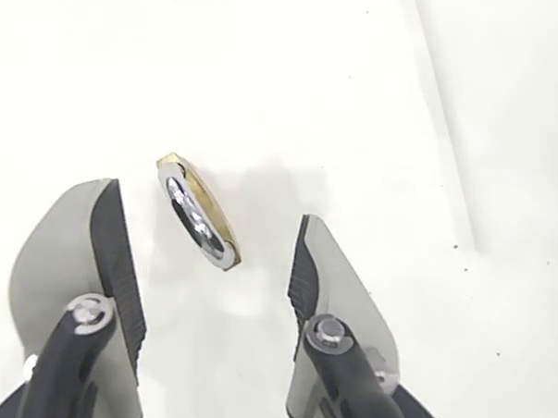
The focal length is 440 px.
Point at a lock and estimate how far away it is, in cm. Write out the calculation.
Location: (196, 207)
Edge pixels: (164, 157), (234, 266)
Size in pixels = √((234 - 164)² + (266 - 157)²) = 130 px
Actual size ≈ 4.6 cm
Depth = focal length × actual size / size in pixels = 440 × 4.6 / 130 = 15.6 cm
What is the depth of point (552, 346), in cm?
18.6
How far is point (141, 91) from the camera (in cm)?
17.8
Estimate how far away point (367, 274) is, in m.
0.185
